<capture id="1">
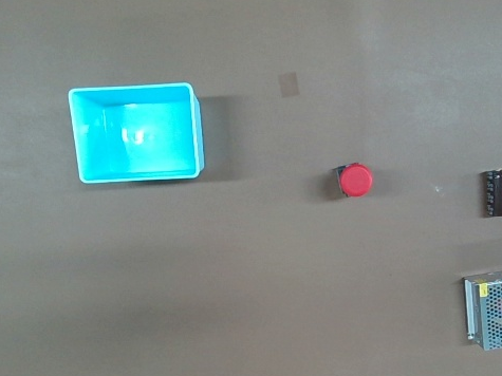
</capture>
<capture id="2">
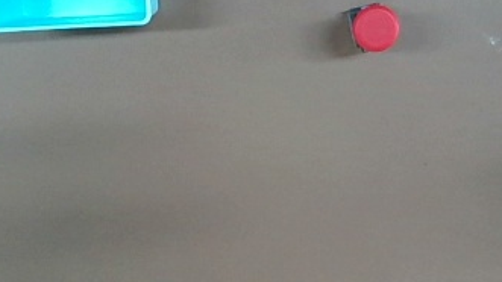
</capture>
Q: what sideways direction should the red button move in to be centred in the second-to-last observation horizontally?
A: left
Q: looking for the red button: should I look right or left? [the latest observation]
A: right
